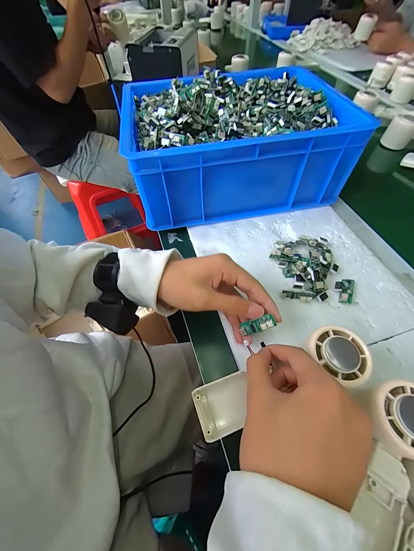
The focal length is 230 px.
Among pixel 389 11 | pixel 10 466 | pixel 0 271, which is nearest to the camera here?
pixel 10 466

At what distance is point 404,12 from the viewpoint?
2.942 ft

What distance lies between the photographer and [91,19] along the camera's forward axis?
65.2cm

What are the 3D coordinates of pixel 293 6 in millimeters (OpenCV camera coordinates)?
(382, -1187, 1001)

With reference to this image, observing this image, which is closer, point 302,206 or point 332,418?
point 332,418

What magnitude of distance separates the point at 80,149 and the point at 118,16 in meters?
0.392

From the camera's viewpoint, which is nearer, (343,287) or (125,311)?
(125,311)

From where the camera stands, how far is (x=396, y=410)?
184mm

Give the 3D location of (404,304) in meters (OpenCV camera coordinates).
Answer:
(0.249, 0.037, 0.288)

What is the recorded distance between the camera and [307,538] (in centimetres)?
10.8

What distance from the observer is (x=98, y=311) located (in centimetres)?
27.8

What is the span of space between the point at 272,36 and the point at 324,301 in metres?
1.316

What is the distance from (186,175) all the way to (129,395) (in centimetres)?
34.1

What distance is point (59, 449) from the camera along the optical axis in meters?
0.222

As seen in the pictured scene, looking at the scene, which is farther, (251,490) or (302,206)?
(302,206)

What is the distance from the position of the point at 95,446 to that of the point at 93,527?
0.067 m

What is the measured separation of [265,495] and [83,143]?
0.988 meters

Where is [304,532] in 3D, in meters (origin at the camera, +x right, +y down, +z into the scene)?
(0.047, 0.124, 0.109)

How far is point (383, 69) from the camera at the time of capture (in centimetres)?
66.6

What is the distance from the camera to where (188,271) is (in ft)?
0.782

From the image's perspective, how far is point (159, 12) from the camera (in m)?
0.969

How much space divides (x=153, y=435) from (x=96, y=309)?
0.682 feet

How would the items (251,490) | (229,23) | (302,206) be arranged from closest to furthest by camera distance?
1. (251,490)
2. (302,206)
3. (229,23)
